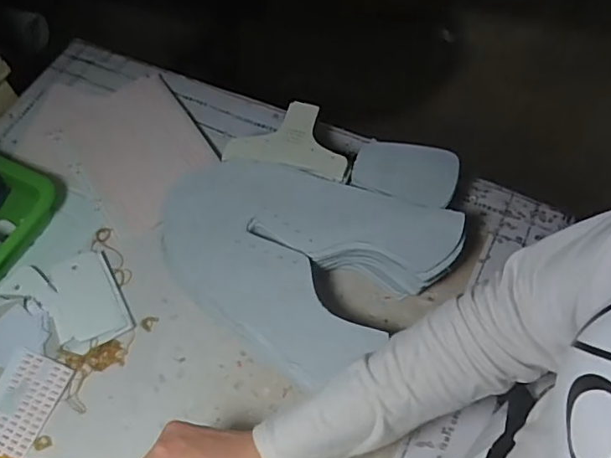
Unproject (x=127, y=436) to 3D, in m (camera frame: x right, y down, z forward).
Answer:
(-0.171, 0.200, 0.503)

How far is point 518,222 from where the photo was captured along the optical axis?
59.3cm

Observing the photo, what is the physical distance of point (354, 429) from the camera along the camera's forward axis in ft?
1.24

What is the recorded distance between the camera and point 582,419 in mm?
225

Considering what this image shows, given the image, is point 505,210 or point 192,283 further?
point 505,210

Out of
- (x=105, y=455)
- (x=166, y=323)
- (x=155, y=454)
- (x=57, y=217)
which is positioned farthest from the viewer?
(x=57, y=217)

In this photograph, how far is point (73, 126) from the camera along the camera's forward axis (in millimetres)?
720

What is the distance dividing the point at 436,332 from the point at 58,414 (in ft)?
1.25

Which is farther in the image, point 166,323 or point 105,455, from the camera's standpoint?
point 166,323

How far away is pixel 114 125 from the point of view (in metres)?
0.72

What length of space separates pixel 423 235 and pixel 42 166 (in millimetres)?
497

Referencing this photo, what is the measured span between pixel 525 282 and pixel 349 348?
0.18m

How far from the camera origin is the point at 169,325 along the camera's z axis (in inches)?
22.34

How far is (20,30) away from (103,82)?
39.8 centimetres

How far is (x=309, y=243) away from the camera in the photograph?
0.54 metres

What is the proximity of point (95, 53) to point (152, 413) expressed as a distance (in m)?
0.54

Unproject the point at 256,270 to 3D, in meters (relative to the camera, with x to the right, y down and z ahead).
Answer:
(-0.050, 0.043, 0.534)

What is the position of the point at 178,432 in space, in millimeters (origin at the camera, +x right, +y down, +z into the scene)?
(-92, 149, 382)

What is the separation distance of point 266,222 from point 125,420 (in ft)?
0.79

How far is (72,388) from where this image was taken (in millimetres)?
531

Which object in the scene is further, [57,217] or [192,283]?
[57,217]

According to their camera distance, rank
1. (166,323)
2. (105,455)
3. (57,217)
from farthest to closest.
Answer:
(57,217)
(166,323)
(105,455)

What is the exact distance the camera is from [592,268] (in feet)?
1.02
